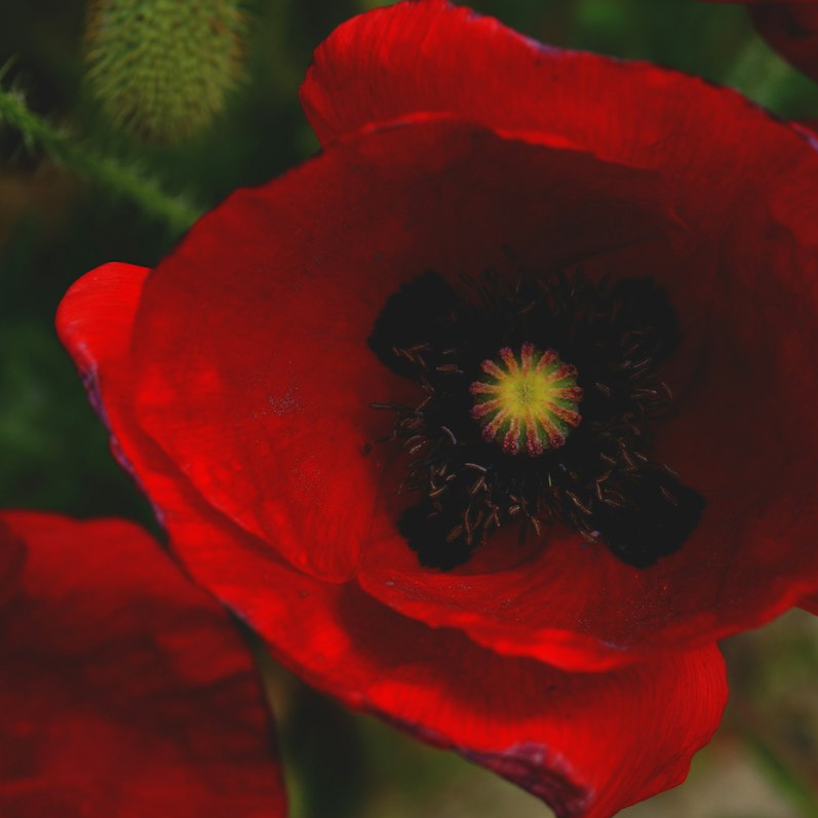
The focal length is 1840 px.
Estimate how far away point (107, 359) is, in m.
0.124
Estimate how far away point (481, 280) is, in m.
0.146
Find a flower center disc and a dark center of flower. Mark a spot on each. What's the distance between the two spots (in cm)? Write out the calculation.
Flower center disc: pixel (527, 400), depth ≈ 14.6 cm
Dark center of flower: pixel (534, 413), depth ≈ 14.6 cm
Difference across the image ≈ 0.1 cm
Depth difference = 14.6 − 14.6 = 0.0 cm
Straight-line distance = √(difference across the image² + depth difference²) = √(0.1² + 0.0²) = 0.1 cm
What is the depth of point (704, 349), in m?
0.144
